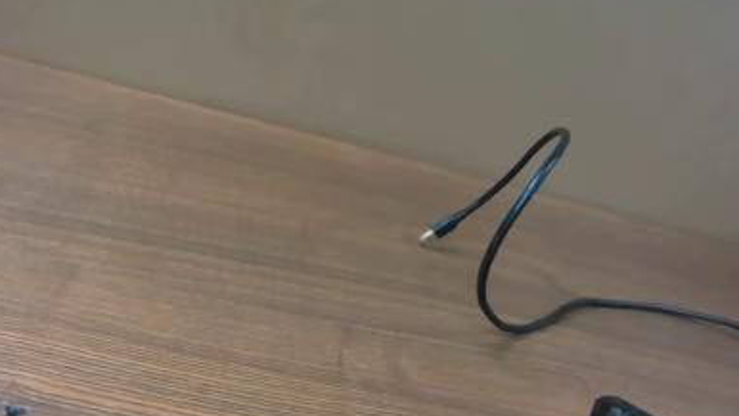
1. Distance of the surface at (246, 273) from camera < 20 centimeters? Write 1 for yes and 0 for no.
0
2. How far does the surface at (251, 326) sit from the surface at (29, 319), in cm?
Approximately 12.2 centimeters
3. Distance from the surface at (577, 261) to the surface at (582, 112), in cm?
Approximately 16.4 centimeters
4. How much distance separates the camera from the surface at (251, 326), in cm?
Approximately 36.2 centimeters
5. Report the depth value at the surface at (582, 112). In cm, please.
Approximately 65.0 centimeters
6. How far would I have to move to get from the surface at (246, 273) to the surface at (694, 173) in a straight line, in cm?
Approximately 52.3 centimeters
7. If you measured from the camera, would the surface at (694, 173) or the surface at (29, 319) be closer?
The surface at (29, 319)
